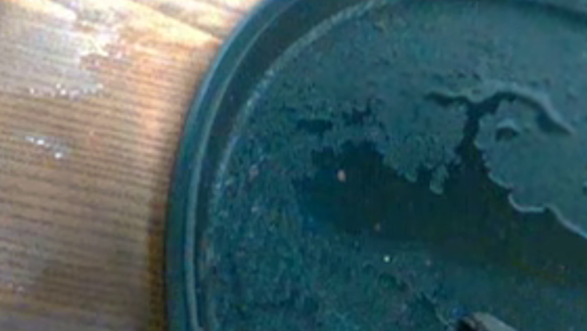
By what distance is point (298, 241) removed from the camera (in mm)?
223

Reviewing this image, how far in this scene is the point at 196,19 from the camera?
0.267m

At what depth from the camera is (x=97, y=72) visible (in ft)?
0.771

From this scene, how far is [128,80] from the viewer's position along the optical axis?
23.8 centimetres

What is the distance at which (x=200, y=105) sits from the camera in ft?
0.704

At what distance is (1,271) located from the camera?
18.5 centimetres

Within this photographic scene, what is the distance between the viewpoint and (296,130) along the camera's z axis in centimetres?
24.7

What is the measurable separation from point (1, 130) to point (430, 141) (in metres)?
0.157

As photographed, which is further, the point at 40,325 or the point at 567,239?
the point at 567,239

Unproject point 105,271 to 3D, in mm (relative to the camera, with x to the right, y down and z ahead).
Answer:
(-55, 31, 196)

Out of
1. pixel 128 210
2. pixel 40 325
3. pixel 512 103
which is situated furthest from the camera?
pixel 512 103

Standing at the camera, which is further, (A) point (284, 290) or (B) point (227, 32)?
(B) point (227, 32)

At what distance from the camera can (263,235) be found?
8.59 inches

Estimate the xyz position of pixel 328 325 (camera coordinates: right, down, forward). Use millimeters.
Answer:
(9, 47, 210)

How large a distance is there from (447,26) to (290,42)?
0.082 metres

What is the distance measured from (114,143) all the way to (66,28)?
0.054 meters

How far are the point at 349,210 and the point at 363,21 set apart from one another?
0.095 meters

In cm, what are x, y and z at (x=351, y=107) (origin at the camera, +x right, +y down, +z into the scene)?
(2.1, -2.2, 26.4)

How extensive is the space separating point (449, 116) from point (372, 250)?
7.7 cm

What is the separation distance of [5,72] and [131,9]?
2.32 inches

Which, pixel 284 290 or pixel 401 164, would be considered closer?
pixel 284 290

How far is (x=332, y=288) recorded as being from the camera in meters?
0.218

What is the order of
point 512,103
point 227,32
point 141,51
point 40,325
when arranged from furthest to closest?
point 512,103 → point 227,32 → point 141,51 → point 40,325
